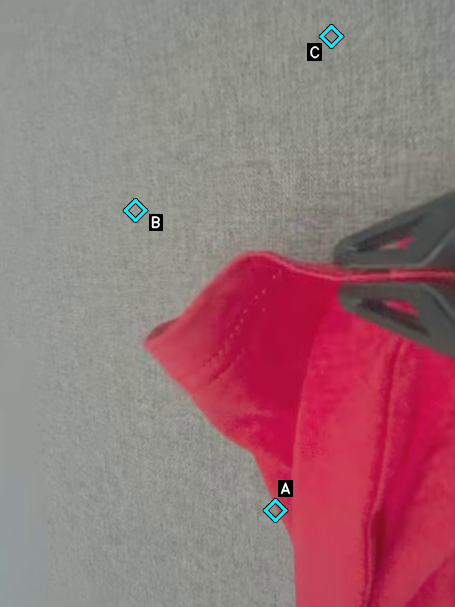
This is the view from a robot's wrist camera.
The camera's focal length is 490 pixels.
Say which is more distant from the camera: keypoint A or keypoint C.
My answer is keypoint A.

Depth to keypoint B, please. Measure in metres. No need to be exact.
0.18 m.

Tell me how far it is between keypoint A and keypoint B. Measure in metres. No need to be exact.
About 0.11 m.

